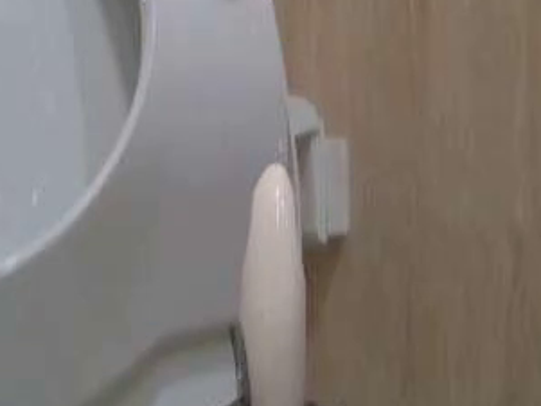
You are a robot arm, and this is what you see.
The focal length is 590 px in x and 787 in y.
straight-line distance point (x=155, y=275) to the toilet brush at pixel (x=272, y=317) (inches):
4
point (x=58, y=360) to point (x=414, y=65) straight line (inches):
19
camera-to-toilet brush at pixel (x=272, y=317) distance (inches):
7
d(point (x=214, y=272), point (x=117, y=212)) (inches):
2
